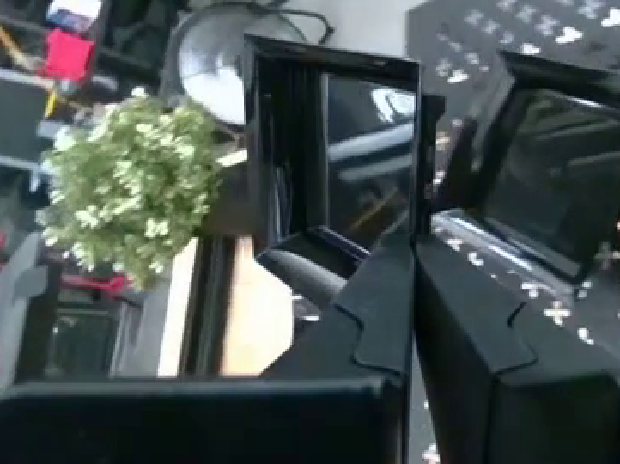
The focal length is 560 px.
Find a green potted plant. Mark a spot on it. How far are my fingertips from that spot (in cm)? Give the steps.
Where the fingertips would meet: pixel (420, 254), depth ≈ 10.9 cm
Green potted plant: pixel (134, 167), depth ≈ 49.3 cm
Forward = object depth - fingertip depth = 49.3 - 10.9 = 38.4 cm
Right of the fingertips ≈ -21.6 cm
Down from the fingertips ≈ -1.1 cm
Distance = √(forward² + right² + down²) = √(38.4² + (-21.6)² + (-1.1)²) = 44.1 cm
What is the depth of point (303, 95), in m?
0.140
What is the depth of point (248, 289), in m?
0.617
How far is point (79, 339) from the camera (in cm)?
336.1
